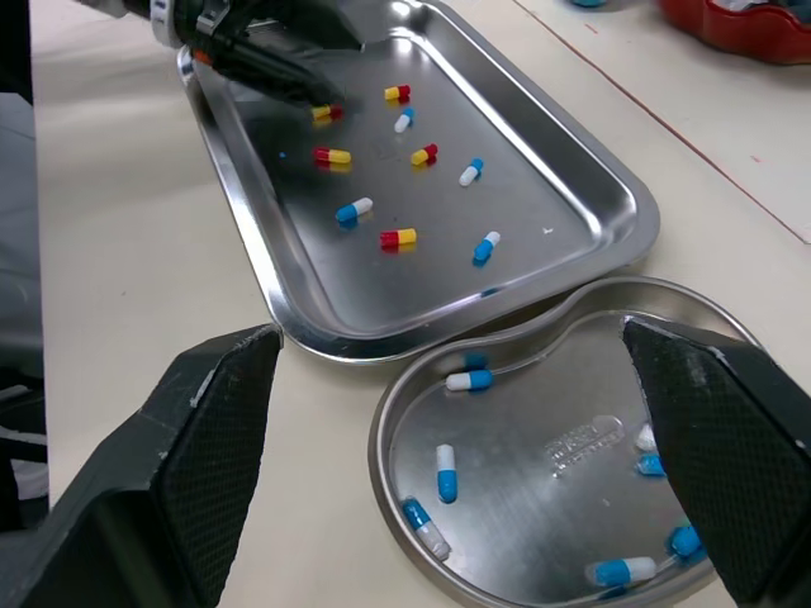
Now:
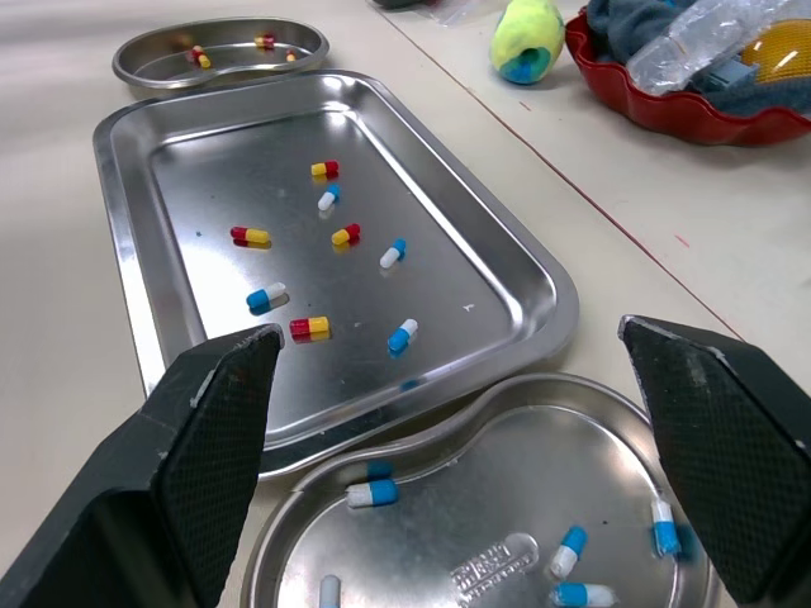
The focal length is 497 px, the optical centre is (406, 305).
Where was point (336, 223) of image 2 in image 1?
[413, 144]
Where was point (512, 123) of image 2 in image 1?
[580, 46]
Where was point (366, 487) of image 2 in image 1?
[465, 375]
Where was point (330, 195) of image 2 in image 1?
[405, 118]
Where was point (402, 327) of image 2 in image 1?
[486, 238]
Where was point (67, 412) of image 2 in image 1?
[189, 310]
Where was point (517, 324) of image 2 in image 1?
[597, 235]
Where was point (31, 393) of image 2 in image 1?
[155, 294]
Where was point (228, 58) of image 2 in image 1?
out of view
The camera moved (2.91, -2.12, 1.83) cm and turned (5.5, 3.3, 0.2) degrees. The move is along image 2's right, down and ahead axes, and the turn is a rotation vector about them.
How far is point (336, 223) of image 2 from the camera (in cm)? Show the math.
Match in image 1: (413, 144)
Lens distortion: small
Without the rotation = (413, 144) rotated by (-5.5, -3.3, -0.2) degrees = (384, 195)
Disparity in x = 384 - 336 = 48 px
Pixels from centre = 384 - 406 = -22 px
Depth = (focal length * move right - pixels from centre * move ahead) / disparity = (497 * 2.91 - (-22) * 1.83) / 48 = (1446.27 - (-40.26)) / 48 = 1486.53 / 48 = 31.0 cm
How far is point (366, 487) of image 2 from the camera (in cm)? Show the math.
Match in image 1: (465, 375)
Lens distortion: small
Without the rotation = (465, 375) rotated by (-5.5, -3.3, -0.2) degrees = (437, 424)
Disparity in x = 437 - 366 = 71 px
Pixels from centre = 437 - 406 = 31 px
Depth = (focal length * move right - pixels from centre * move ahead) / disparity = (497 * 2.91 - 31 * 1.83) / 71 = (1446.27 - 56.73) / 71 = 1389.54 / 71 = 19.6 cm
